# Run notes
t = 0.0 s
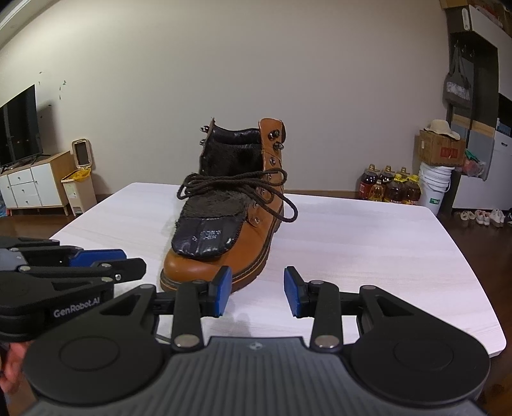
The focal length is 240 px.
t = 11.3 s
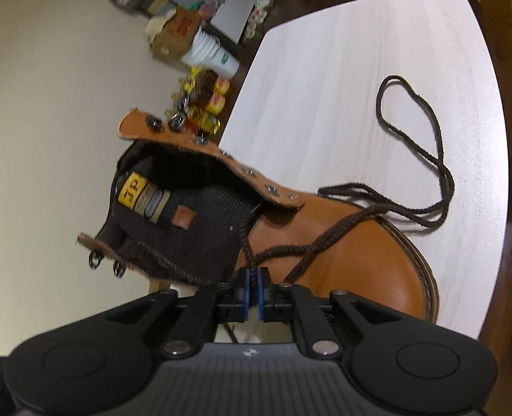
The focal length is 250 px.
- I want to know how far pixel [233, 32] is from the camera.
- 1.86 m.
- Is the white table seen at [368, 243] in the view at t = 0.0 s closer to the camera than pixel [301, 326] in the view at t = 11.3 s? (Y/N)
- N.
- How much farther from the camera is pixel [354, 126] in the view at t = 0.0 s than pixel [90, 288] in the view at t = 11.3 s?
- 0.37 m.
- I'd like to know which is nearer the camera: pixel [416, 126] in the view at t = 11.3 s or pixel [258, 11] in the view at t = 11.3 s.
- Pixel [416, 126] in the view at t = 11.3 s.
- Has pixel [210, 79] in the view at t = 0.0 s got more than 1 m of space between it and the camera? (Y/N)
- Y.
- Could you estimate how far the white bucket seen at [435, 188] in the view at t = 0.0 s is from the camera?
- 1.65 m.
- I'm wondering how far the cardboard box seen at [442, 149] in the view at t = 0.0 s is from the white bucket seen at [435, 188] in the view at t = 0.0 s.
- 0.36 m.
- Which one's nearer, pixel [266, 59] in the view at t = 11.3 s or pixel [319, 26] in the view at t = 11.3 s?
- Pixel [319, 26] in the view at t = 11.3 s.
